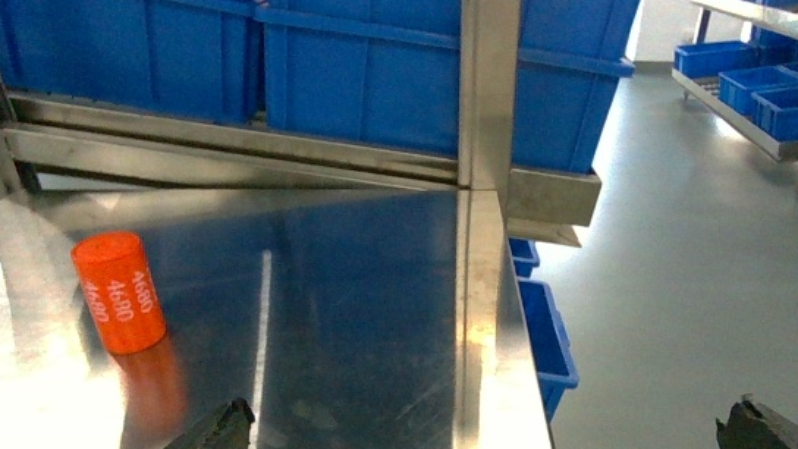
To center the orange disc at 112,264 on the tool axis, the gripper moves 23.7cm left and 12.5cm down.
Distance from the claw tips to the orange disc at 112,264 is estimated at 39.1cm.
